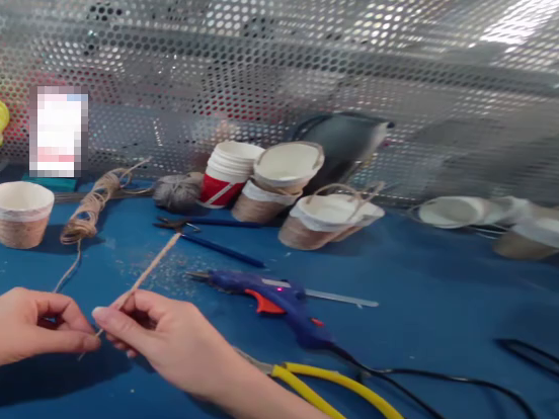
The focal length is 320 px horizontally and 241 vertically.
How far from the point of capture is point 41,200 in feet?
0.94

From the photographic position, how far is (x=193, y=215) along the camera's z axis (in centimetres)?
52.2

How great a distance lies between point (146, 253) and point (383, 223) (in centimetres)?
44.2

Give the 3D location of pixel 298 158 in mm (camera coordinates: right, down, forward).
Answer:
(20, -88, 539)

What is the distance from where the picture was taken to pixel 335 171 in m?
0.61

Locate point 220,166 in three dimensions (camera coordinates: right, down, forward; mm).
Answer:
(-71, -86, 528)

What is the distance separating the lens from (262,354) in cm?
31.6

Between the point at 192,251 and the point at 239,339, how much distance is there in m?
0.16

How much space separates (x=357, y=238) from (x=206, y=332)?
0.45m

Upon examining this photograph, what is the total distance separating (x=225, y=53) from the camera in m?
0.50

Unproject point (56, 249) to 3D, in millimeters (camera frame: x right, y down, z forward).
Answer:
(-227, 52, 324)

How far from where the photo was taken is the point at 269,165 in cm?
52.1

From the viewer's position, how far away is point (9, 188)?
10.87 inches

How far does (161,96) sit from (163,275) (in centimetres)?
35.2

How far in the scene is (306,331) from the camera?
34.6cm

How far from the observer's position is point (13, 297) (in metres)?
0.16

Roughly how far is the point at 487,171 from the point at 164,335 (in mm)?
765
